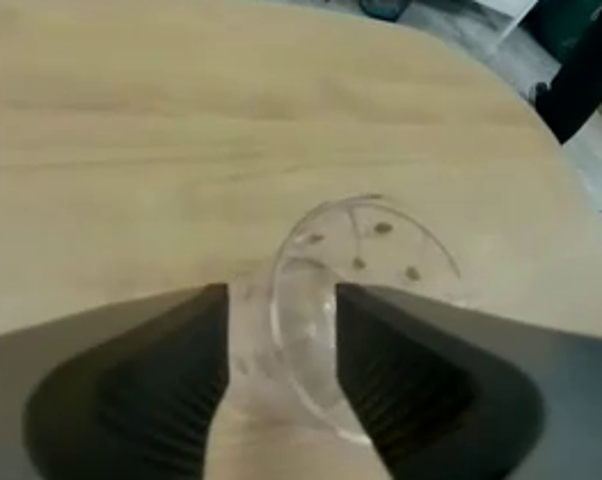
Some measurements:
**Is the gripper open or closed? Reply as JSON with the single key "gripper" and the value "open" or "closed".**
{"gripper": "open"}

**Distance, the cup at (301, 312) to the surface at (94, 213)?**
0.125 m

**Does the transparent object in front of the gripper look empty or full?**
It looks empty.

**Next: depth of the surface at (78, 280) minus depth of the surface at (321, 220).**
-0.062 m

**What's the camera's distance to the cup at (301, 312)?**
0.200 m

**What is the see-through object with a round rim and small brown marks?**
It is a clear cup.

